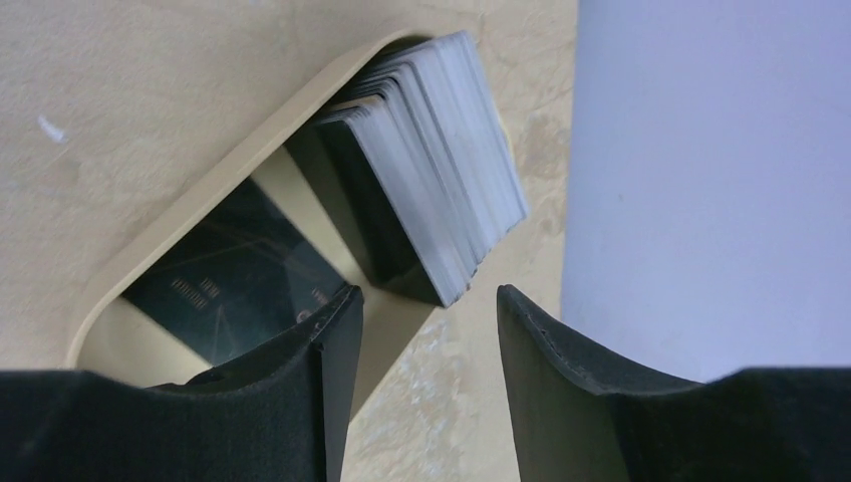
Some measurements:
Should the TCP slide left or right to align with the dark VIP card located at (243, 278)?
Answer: left
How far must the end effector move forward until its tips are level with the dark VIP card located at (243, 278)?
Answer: 2.0 cm
